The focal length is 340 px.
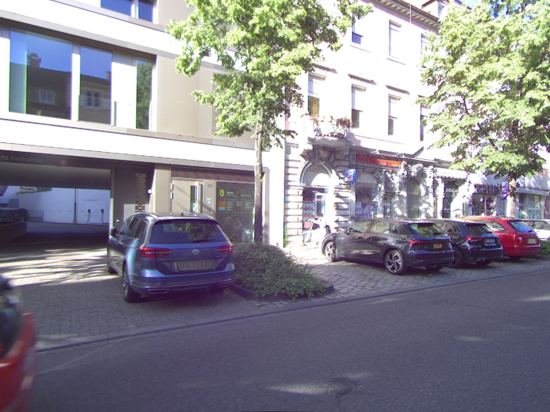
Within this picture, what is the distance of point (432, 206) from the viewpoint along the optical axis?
66.1 feet

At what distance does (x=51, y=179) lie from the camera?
18.5 metres

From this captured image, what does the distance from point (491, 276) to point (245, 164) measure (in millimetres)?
8683

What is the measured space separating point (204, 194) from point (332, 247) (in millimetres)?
4999

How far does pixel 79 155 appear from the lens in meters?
10.9

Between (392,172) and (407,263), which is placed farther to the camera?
(392,172)

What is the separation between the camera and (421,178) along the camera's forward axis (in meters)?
19.0

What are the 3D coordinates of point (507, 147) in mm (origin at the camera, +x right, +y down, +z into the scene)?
(9245, -2225, 13458)

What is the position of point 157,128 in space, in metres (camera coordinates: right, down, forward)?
(-3.96, -2.51, 11.44)

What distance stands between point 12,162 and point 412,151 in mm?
17751

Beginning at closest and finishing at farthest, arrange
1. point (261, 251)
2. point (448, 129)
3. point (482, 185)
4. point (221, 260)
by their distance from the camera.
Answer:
point (221, 260), point (261, 251), point (448, 129), point (482, 185)

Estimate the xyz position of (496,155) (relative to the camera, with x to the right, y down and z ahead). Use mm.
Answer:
(7901, -1744, 12101)

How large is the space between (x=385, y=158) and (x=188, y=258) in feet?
47.2

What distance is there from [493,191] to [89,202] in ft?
112

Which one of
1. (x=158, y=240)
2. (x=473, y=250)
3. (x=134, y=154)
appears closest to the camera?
(x=158, y=240)

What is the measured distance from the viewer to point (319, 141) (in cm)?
1475

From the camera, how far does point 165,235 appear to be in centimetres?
530

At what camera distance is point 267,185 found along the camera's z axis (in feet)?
45.0

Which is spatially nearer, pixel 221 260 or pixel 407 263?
pixel 221 260

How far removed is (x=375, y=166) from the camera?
17277 millimetres

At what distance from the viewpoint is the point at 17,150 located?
1021cm

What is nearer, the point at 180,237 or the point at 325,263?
the point at 180,237

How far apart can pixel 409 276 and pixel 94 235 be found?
49.4ft
